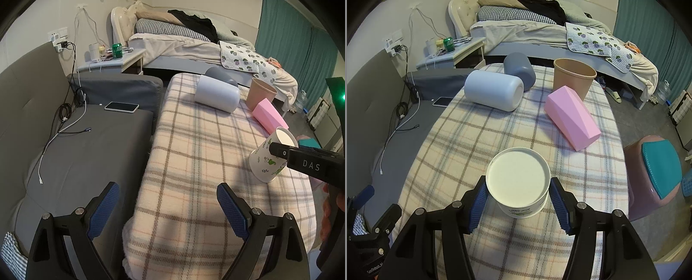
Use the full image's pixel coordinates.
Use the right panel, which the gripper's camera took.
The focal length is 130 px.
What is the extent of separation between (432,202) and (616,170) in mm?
307

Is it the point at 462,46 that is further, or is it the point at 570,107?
the point at 462,46

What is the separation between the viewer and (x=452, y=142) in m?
0.217

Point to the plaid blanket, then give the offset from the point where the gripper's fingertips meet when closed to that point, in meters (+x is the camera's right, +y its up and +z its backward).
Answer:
[468,138], offset (-0.092, 0.048, -0.093)

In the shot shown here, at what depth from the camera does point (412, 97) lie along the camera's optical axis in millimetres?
566

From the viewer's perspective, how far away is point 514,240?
13.8 centimetres

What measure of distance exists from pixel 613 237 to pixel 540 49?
4.023ft

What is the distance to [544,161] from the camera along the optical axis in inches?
4.33

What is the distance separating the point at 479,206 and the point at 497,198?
0.67 inches

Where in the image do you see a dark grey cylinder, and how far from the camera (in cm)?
(520,70), 24.5 cm

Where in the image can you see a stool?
(657,170)

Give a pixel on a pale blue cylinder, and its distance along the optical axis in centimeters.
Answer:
(494,93), 21.6 centimeters

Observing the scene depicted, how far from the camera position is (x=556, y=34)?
785 mm

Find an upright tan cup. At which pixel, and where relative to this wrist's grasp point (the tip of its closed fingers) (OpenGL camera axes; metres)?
(573, 77), offset (0.093, 0.155, -0.066)

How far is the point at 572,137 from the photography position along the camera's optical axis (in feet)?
0.620

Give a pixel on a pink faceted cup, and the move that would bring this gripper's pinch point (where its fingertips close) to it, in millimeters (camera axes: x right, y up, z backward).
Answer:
(572,119), offset (76, 73, -52)

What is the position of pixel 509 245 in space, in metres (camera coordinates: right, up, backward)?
(-0.012, -0.129, -0.133)

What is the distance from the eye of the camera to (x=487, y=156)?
0.664 ft

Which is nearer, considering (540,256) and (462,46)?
(540,256)

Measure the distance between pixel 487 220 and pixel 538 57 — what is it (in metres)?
1.343

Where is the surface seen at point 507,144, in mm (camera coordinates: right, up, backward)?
(-20, 1, -215)

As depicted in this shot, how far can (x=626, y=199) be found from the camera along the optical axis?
0.154 meters
